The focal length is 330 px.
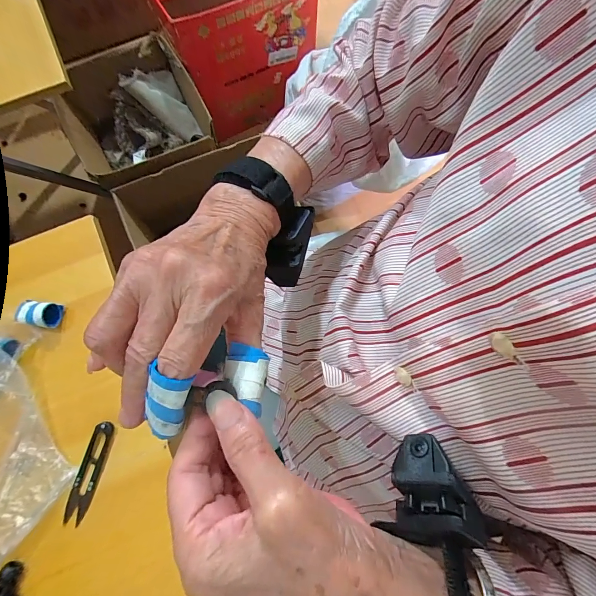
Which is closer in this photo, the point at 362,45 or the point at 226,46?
the point at 362,45

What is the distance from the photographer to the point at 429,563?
6.61 inches

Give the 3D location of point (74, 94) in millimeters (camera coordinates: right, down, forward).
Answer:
(-546, -496, 803)

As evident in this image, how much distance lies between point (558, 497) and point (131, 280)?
8.88 inches

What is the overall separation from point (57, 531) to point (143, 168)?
653mm

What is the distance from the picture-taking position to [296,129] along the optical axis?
0.812 feet

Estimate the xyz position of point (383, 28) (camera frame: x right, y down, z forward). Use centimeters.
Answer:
(5.9, -18.8, 22.9)

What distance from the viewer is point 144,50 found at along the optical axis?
2.525ft

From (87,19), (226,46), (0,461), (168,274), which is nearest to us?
(168,274)

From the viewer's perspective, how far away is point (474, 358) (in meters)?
0.178

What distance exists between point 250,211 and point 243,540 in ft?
0.580

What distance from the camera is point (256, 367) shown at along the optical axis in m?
0.182

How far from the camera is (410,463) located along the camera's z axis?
0.181m

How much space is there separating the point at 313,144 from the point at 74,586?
0.476 m

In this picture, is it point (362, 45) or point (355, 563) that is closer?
point (355, 563)

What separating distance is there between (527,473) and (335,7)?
1.434m

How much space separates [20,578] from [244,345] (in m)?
0.380

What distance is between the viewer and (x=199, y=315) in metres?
0.156

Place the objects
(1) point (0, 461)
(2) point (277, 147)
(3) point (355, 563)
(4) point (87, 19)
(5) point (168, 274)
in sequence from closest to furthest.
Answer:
(3) point (355, 563) → (5) point (168, 274) → (2) point (277, 147) → (1) point (0, 461) → (4) point (87, 19)

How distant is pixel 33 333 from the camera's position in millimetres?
379

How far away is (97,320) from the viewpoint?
0.157 m

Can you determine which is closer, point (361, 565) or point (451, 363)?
point (361, 565)

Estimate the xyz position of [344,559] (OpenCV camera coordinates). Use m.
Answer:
(0.018, 0.101, 0.127)
